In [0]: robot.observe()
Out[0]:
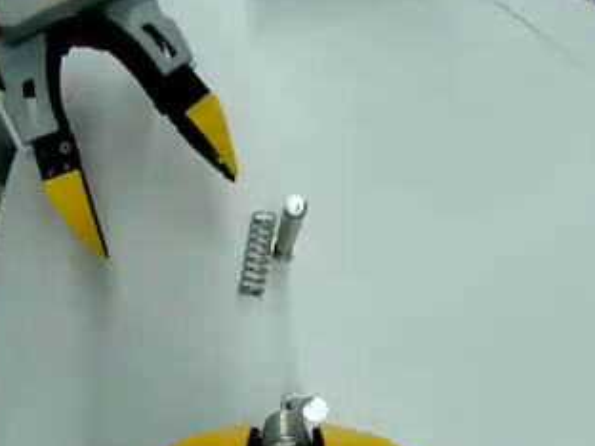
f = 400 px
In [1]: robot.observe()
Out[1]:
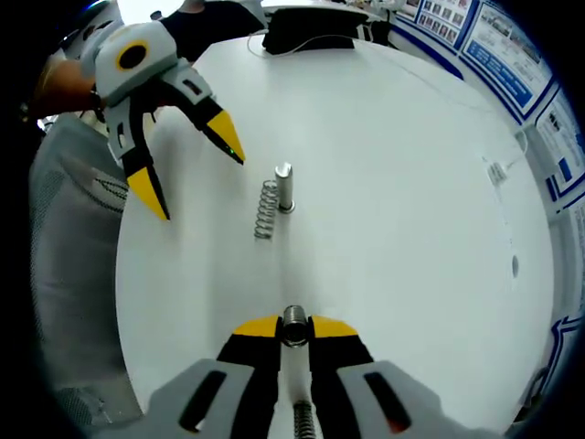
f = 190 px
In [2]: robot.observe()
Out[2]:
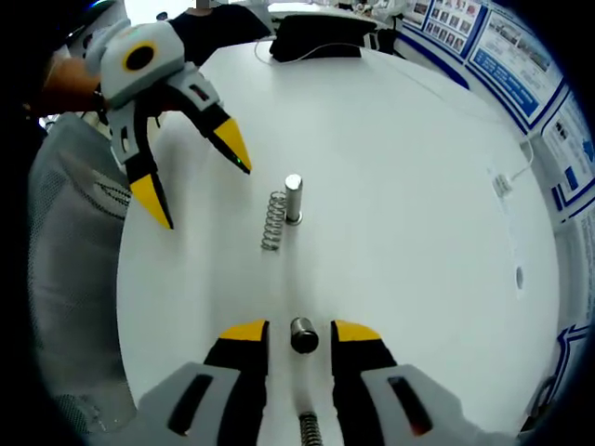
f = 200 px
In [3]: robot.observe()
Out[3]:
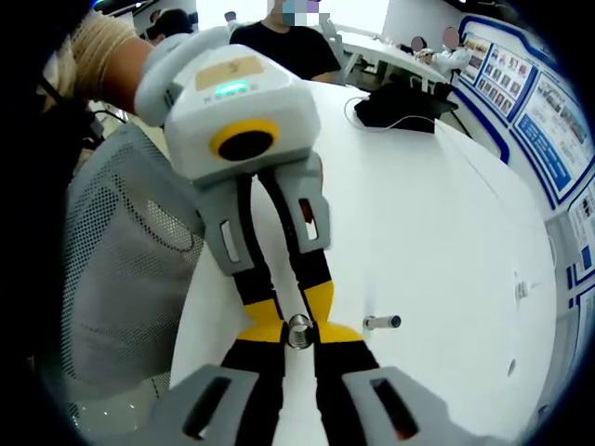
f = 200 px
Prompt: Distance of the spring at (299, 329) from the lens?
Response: Approximately 112 millimeters.

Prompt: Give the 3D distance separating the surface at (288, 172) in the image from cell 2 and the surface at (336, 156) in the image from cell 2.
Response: I get 61 millimeters.

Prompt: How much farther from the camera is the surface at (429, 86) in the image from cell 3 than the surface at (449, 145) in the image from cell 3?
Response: 944 millimeters more distance.

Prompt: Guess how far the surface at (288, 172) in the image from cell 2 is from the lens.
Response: Close to 196 millimeters.

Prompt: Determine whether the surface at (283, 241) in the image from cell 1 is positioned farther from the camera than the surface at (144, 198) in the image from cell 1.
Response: Yes.

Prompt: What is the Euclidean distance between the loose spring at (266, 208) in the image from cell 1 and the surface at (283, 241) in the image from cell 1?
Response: I get 34 millimeters.

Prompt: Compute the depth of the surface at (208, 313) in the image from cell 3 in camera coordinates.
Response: The depth is 183 millimeters.

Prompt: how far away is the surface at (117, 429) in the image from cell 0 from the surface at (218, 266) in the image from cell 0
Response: Around 118 millimeters, point to point.

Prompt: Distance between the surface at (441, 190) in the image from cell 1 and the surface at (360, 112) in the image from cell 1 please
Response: I get 151 millimeters.

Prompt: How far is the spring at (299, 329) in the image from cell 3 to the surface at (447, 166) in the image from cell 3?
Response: It's about 441 millimeters.

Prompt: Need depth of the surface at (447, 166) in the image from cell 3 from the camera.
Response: Roughly 329 millimeters.

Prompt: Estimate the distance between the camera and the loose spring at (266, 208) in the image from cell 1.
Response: About 172 millimeters.

